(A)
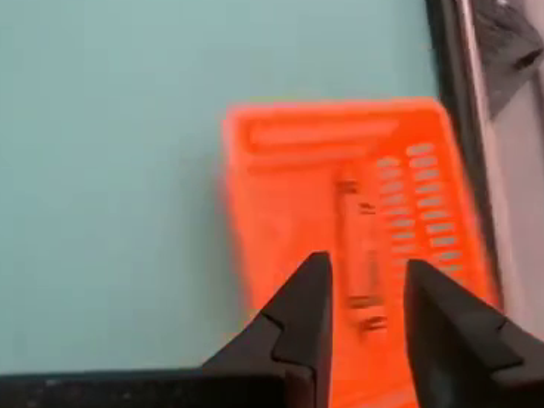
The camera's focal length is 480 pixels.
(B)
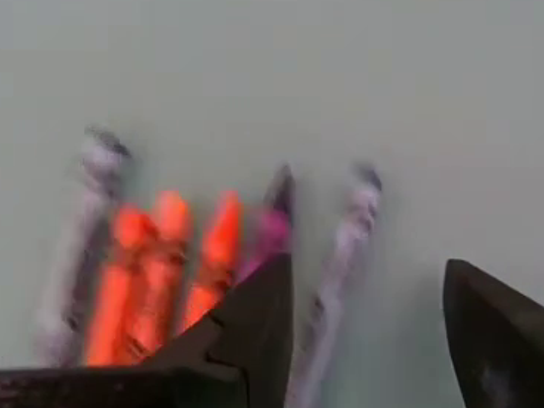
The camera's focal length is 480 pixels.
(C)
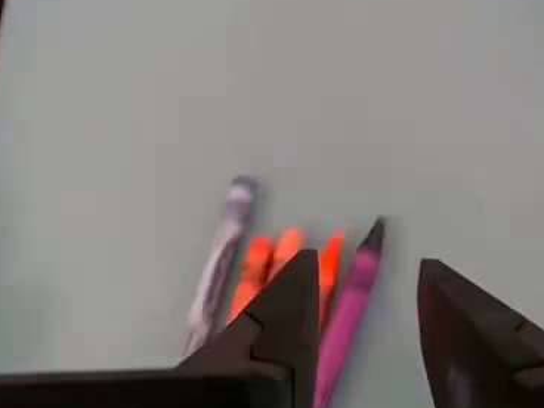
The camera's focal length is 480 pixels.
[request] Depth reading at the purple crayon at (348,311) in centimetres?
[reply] Around 13.6 cm.
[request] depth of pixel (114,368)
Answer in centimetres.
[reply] Around 16.6 cm.
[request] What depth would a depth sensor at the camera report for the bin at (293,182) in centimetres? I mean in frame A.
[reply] Maybe 25.1 cm.
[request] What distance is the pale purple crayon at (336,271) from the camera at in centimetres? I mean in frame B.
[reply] Roughly 11.7 cm from the viewpoint.
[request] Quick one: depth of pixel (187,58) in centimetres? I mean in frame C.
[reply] The camera is 18.7 cm from pixel (187,58).
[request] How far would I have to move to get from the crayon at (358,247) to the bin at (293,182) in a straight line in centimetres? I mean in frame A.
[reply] Roughly 4.9 cm in a straight line.
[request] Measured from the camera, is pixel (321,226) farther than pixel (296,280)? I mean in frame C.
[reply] Yes
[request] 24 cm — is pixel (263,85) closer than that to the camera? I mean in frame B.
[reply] Yes
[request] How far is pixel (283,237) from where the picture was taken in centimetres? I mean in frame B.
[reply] Approximately 12.2 cm.
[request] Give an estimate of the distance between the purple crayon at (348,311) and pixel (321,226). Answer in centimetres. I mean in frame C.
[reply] The distance is about 2.9 cm.
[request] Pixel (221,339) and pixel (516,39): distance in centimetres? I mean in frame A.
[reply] Estimated: 78.4 cm.
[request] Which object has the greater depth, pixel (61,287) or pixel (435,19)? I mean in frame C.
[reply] Farther: pixel (61,287)
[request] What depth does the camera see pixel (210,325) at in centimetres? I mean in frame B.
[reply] 7.4 cm, roughly.
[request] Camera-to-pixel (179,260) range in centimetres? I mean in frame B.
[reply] I'd estimate 12.6 cm.
